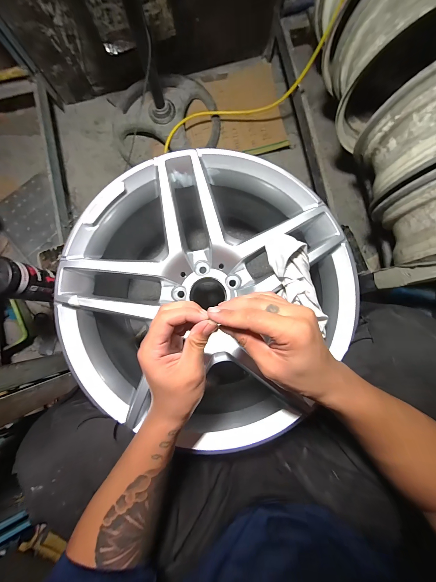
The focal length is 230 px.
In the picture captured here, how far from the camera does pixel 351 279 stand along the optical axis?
1.277ft

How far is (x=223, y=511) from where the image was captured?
39.7 centimetres

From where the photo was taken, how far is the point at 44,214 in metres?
0.870

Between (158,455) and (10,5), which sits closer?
(158,455)

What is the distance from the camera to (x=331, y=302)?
1.368 feet

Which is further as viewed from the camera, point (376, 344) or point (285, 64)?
point (285, 64)

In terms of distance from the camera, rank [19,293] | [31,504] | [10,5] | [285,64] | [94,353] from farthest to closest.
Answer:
1. [285,64]
2. [10,5]
3. [19,293]
4. [94,353]
5. [31,504]

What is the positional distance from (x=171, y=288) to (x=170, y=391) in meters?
0.234

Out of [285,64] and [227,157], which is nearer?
[227,157]

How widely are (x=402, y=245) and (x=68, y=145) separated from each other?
1.235 metres

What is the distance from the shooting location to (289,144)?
906 millimetres

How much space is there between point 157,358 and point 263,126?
102.4cm

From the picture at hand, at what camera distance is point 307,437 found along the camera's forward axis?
400mm

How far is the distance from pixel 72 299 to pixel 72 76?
0.983 m

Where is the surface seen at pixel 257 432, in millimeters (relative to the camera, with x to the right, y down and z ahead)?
(66, 240, 391)

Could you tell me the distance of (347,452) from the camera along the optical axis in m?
0.339

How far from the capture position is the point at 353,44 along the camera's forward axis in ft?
1.898

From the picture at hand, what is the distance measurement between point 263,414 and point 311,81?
1.184 meters

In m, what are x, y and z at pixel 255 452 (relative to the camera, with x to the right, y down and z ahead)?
(0.076, 0.326, 0.466)

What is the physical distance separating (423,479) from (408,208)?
0.509 meters

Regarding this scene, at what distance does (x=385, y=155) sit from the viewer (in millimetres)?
559

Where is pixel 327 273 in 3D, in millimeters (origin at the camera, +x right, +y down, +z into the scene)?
(200, -33, 421)

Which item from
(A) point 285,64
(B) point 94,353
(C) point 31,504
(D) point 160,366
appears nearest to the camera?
(D) point 160,366
